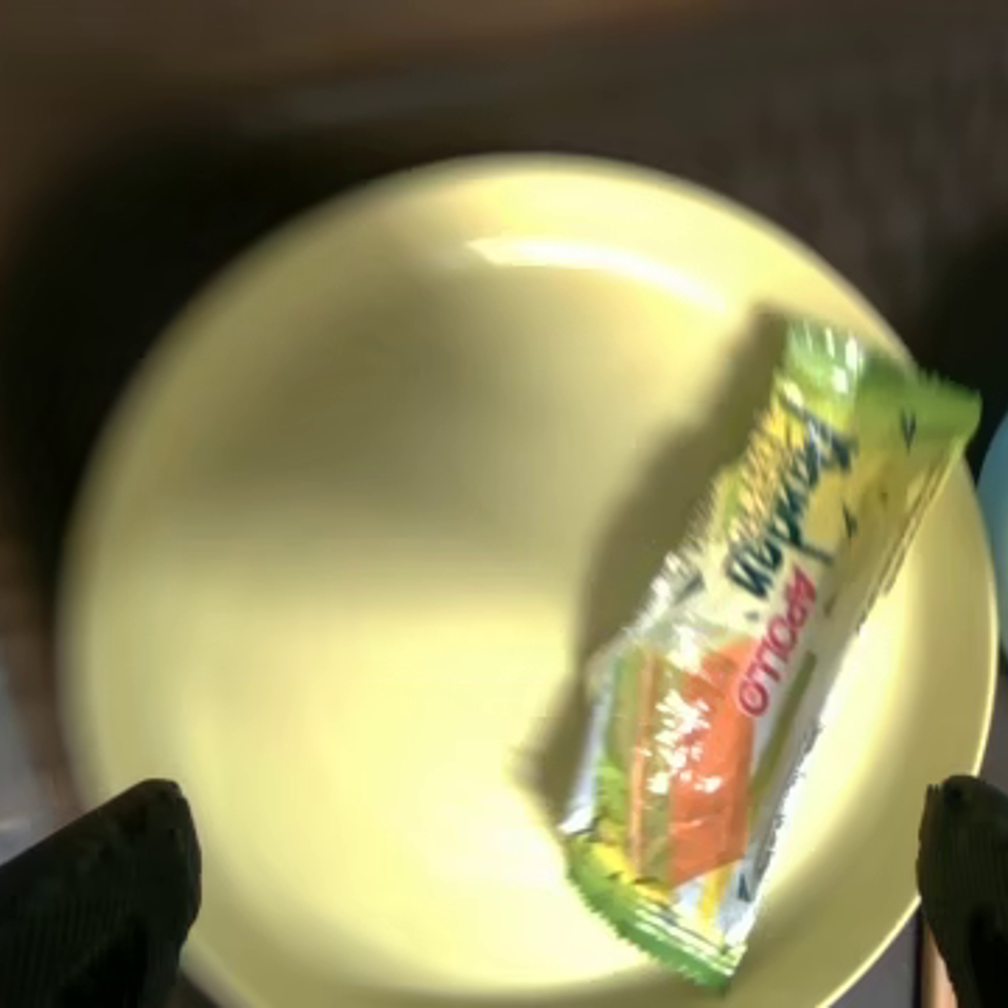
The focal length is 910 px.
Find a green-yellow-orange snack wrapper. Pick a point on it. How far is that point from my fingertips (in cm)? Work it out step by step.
Where the fingertips would meet: at (543, 828), depth: about 9.5 cm
Green-yellow-orange snack wrapper: at (709, 676), depth: about 19.4 cm
Ahead = object depth - fingertip depth = 19.4 - 9.5 = 9.9 cm
Right of the fingertips: about 3.4 cm
Down from the fingertips: about 0.3 cm
Total distance = sqrt(ahead^2 + right^2 + down^2) = sqrt(9.9^2 + 3.4^2 + 0.3^2) = 10.5 cm
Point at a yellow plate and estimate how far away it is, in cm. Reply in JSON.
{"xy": [443, 401], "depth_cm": 20.1}
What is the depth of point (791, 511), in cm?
19.6
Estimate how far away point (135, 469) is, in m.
0.17
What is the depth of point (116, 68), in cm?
19.7
